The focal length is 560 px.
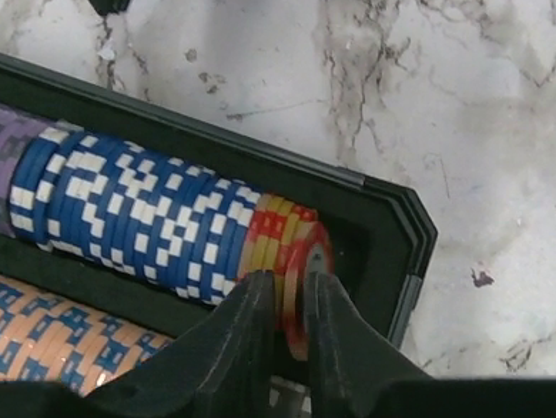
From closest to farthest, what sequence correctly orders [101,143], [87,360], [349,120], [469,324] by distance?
[87,360], [101,143], [469,324], [349,120]

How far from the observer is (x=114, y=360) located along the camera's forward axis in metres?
0.155

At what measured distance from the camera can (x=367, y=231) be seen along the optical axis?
17.6cm

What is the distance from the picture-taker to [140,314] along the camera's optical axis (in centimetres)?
17.1

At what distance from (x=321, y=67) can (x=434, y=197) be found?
0.075 meters

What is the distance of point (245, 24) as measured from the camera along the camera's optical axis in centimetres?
25.2

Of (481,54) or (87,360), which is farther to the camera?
(481,54)

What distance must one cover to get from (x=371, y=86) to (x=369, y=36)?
2.4 cm

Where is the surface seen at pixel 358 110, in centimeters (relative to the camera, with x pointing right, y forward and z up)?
(3.5, 23.9, 4.2)

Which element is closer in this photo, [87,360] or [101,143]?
[87,360]

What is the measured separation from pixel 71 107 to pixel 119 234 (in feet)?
0.172

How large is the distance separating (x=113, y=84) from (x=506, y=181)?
17.4 centimetres

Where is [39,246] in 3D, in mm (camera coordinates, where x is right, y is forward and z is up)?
(-73, 177, -12)

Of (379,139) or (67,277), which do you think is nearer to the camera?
(67,277)

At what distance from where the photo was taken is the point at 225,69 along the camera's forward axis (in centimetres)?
24.7

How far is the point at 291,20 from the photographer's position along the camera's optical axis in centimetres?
25.1

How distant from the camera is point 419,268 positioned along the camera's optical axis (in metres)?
0.170

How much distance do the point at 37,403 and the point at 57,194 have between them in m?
0.143

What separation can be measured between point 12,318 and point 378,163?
0.146 m

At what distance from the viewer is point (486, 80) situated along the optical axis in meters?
0.238

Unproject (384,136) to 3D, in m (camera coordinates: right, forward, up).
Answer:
(0.045, 0.236, 0.031)

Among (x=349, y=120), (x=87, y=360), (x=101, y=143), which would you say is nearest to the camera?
(x=87, y=360)

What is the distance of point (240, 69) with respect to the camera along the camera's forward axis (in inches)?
9.72
